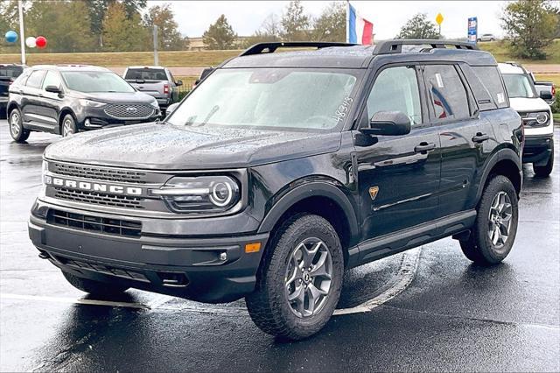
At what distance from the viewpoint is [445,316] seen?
18.3 feet

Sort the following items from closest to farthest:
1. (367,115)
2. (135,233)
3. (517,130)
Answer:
(135,233)
(367,115)
(517,130)

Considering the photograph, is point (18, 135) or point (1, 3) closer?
point (18, 135)

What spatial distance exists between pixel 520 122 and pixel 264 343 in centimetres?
380

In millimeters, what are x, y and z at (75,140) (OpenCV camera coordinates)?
(-1434, -322, 5328)

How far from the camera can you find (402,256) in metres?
7.46

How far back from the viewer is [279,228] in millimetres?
4883

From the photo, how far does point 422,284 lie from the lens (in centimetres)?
645

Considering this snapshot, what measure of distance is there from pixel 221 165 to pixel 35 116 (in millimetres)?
14582

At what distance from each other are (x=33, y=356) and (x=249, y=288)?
1.41m

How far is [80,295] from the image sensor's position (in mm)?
6016

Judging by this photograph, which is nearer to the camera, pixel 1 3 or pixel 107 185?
pixel 107 185

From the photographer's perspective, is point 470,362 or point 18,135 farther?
point 18,135

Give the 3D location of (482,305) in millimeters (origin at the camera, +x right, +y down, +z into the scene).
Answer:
(1571, 920, 5887)

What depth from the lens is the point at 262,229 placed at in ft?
15.3

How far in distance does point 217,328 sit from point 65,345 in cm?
102

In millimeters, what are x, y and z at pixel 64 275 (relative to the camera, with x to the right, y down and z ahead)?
(-1654, 681, 5820)

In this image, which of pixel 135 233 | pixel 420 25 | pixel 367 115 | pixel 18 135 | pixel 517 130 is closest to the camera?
pixel 135 233

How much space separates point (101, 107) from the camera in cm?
1650

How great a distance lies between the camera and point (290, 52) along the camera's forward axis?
21.2ft

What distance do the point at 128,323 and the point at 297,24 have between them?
72.5 m

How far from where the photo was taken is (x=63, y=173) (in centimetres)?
507

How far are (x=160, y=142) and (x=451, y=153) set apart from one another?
2.56 m
